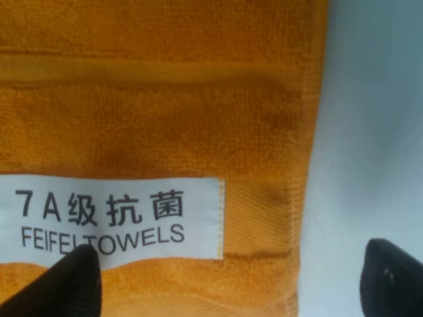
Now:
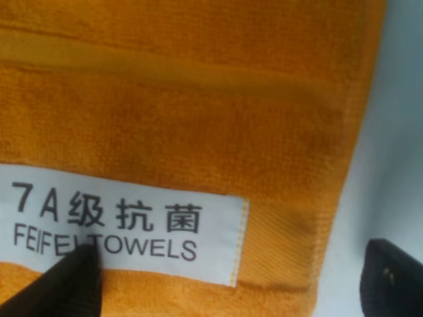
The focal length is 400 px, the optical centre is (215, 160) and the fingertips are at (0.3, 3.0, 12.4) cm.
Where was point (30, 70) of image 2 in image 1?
[21, 87]
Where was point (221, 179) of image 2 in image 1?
[196, 163]
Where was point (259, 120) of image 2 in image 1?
[226, 107]
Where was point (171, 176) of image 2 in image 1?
[152, 166]
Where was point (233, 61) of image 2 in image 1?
[198, 57]
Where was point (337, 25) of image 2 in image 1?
[285, 13]
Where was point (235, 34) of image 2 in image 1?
[196, 32]
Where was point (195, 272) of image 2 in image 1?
[185, 251]
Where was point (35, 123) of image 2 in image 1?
[30, 134]
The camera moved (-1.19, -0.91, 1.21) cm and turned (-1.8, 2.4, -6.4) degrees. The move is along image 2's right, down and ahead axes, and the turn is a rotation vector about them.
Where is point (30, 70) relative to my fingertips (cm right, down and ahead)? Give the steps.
Match in image 1: (21, 87)
Lens distortion: small
With the camera's turn undone = (21, 87) rotated by (1.8, -2.4, 6.4) degrees = (9, 49)
Disparity in x = 9 - 30 = -21 px
Pixels from centre = 9 - 215 = -206 px
Depth = (focal length * move right - pixels from centre * move ahead) / disparity = (400 * (-1.19) - (-206) * 1.21) / (-21) = (-476 - (-249.26)) / (-21) = -226.74 / (-21) = 10.8 cm
Right of the camera = (x - centre x) * depth / focal length = (30 - 215) * 10.8 / 400 = -5.0 cm
Down from the camera = (y - centre y) * depth / focal length = (70 - 160) * 10.8 / 400 = -2.4 cm
From the fingertips = (right, down, depth) - fingertips = (-5.0, -2.4, 10.8) - (0.3, 3.0, 12.4) = (-5.3, -5.4, -1.6) cm
Between the fingers? no
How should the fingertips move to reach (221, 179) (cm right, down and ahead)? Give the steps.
Match in image 1: (196, 163)
Lens distortion: small
With the camera's turn undone = (196, 163) rotated by (1.8, -2.4, 6.4) degrees = (180, 147)
Disparity in x = 180 - 221 = -41 px
Pixels from centre = 180 - 215 = -35 px
Depth = (focal length * move right - pixels from centre * move ahead) / disparity = (400 * (-1.19) - (-35) * 1.21) / (-41) = (-476 - (-42.35)) / (-41) = -433.65 / (-41) = 10.6 cm
Right of the camera = (x - centre x) * depth / focal length = (221 - 215) * 10.6 / 400 = 0.2 cm
Down from the camera = (y - centre y) * depth / focal length = (179 - 160) * 10.6 / 400 = 0.5 cm
From the fingertips = (right, down, depth) - fingertips = (0.2, 0.5, 10.6) - (0.3, 3.0, 12.4) = (-0.1, -2.5, -1.8) cm
Between the fingers? no
